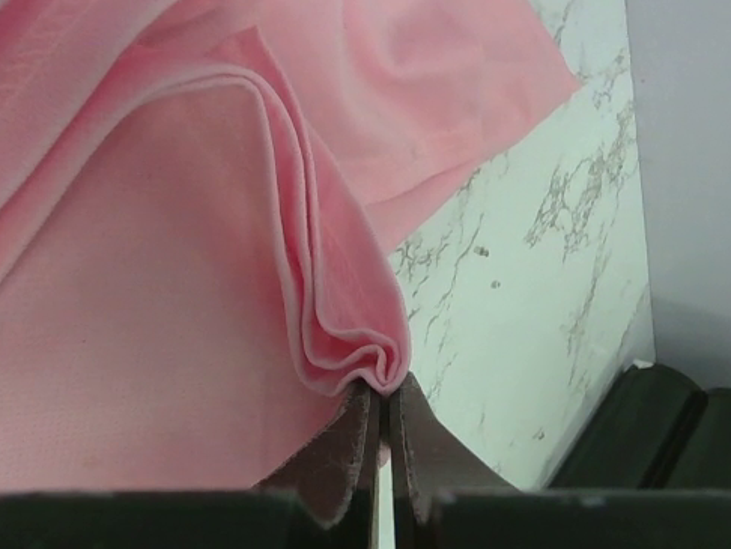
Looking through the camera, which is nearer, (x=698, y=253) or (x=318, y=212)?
(x=318, y=212)

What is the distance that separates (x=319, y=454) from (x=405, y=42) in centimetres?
16.0

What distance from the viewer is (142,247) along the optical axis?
15.7cm

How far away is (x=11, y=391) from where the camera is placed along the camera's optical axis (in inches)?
5.64

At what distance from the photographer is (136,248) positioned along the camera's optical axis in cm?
15.7

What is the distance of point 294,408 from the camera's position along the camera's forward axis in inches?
7.05

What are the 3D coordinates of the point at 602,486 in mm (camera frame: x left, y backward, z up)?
(-168, -402, -150)

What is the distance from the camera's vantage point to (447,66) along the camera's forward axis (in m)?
0.213

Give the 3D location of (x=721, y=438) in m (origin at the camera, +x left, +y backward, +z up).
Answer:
(-0.250, -0.394, -0.115)

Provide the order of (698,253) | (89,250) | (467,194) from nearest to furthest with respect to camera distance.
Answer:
1. (89,250)
2. (467,194)
3. (698,253)

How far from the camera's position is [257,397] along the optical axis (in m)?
0.176

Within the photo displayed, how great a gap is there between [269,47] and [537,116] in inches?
5.18

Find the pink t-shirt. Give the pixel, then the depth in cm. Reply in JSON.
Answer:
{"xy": [140, 313], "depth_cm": 15.9}

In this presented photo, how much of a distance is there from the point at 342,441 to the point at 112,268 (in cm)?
9.0

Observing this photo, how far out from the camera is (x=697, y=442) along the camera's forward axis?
399 mm

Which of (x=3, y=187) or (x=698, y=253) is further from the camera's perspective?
(x=698, y=253)

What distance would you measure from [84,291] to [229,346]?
41mm

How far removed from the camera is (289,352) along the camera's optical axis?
0.575 ft
